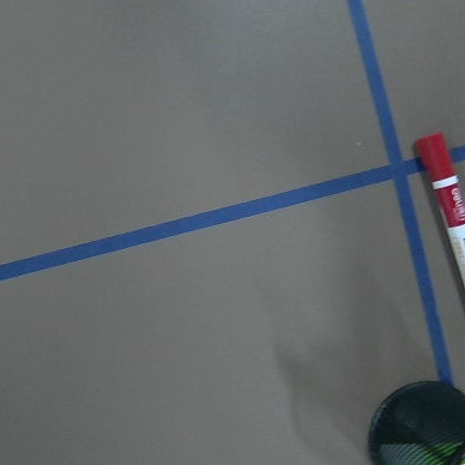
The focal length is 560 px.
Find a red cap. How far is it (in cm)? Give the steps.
Position in the image: (434, 152)
Edges: (428, 135), (443, 178)
Span in the image = sqrt((443 - 428)^2 + (178 - 135)^2) = 46 px
Physical span ≈ 3.0 cm
Depth = focal length * physical span / span in the image = 560 * 3.0 / 46 = 36.5 cm
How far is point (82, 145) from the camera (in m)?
0.367
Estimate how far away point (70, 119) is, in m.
0.366
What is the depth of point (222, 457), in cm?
38.6
